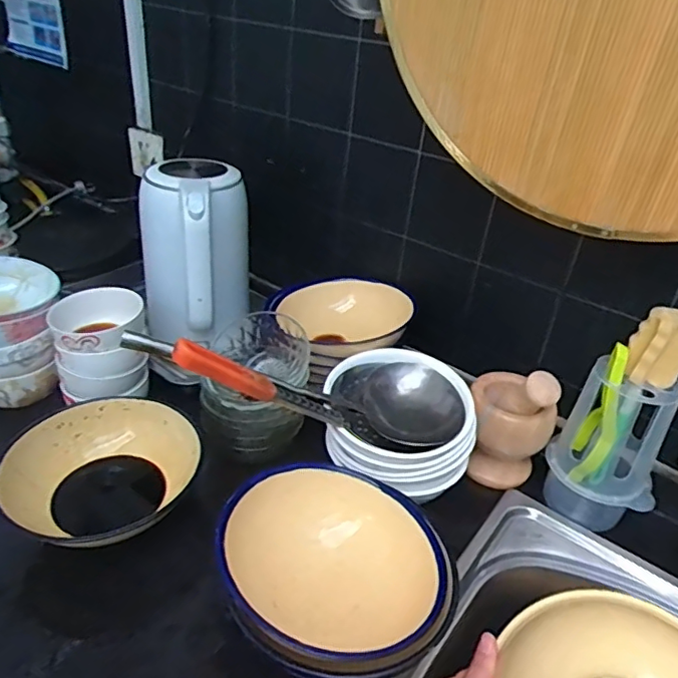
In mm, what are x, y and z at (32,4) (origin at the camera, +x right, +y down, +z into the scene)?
(-568, -620, 1050)

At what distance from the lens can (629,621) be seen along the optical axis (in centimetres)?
43.9

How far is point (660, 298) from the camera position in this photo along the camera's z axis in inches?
23.34

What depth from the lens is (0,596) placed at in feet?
1.755

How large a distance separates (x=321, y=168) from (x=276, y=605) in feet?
1.924

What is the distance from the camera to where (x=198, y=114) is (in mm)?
883

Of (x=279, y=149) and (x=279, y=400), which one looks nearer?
(x=279, y=400)

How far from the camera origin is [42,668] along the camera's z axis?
48.2 cm

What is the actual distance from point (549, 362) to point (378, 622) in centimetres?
38.3

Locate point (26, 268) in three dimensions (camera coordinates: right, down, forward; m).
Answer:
(-0.398, -0.090, 0.721)

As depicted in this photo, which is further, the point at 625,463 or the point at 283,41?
the point at 283,41

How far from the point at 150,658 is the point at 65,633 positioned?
0.286ft

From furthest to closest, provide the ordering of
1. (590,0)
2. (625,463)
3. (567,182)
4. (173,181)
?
(173,181) → (625,463) → (567,182) → (590,0)

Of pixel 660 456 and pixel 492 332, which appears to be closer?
pixel 660 456

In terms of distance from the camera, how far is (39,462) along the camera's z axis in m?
0.590

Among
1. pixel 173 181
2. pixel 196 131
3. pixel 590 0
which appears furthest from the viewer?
pixel 196 131

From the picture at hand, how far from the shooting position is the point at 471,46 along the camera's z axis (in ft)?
1.536

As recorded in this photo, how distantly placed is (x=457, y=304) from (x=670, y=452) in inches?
11.77

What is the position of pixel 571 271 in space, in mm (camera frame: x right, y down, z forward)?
(266, -78, 650)

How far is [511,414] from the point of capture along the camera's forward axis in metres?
0.641

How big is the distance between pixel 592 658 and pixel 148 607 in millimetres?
387

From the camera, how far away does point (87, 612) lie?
53.0 centimetres

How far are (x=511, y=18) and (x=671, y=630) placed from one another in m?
0.487
